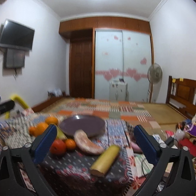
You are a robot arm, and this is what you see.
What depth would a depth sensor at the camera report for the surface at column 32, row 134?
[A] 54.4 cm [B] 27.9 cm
[B] 27.9 cm
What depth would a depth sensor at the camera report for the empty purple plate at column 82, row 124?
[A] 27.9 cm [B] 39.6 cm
[B] 39.6 cm
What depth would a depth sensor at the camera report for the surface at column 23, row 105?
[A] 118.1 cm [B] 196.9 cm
[A] 118.1 cm
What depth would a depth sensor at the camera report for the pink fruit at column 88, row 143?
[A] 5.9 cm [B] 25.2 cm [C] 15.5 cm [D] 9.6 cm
[B] 25.2 cm
